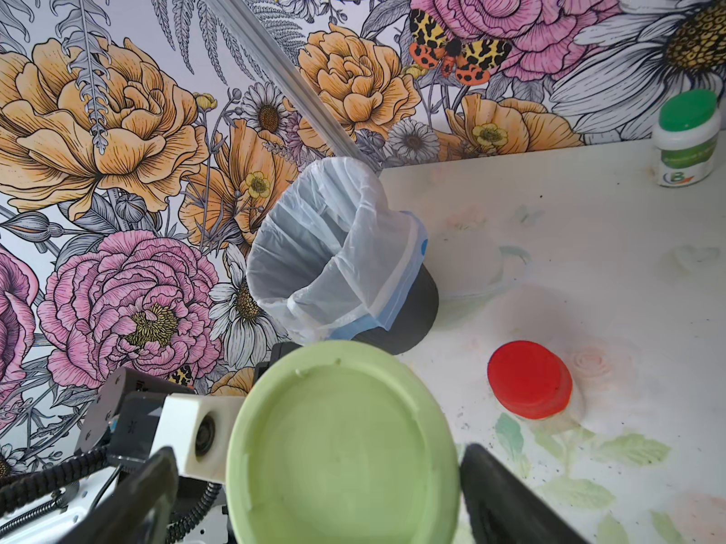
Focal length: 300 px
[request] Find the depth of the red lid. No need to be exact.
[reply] The camera is 30 cm from the red lid.
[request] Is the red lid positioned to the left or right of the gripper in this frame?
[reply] Easy: right.
